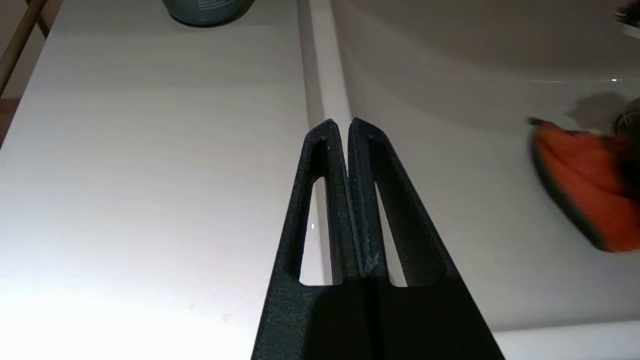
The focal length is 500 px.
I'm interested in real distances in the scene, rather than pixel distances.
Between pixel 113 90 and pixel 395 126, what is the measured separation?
26.3 centimetres

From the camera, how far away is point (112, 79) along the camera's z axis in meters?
0.455

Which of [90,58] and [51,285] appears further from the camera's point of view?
[90,58]

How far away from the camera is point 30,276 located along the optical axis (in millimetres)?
341

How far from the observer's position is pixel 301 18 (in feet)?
1.547

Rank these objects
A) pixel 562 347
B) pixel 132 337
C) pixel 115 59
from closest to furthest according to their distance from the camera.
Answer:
pixel 562 347
pixel 132 337
pixel 115 59

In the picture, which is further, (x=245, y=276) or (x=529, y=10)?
(x=529, y=10)

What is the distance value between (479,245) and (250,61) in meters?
0.264

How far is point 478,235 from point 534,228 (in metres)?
0.049

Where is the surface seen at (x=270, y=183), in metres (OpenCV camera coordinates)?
(-0.039, 0.002, 0.386)

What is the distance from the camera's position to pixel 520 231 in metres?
0.414

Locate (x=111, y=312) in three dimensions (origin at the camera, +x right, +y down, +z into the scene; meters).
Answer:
(-0.139, 0.088, 0.325)

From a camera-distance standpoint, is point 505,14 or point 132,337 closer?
point 132,337

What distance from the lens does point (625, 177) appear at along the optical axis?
0.392 m

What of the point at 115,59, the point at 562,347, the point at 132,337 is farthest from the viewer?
the point at 115,59

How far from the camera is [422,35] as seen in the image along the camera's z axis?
51.2cm

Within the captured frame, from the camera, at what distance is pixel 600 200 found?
0.392 metres

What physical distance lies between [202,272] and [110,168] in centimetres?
12.7

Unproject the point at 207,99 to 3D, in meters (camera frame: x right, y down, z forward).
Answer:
(-0.102, -0.074, 0.441)

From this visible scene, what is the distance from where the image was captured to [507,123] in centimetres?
49.4

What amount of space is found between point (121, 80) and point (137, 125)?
0.065m

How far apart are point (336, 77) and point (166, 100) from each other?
0.181 metres

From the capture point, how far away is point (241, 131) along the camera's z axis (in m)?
0.418
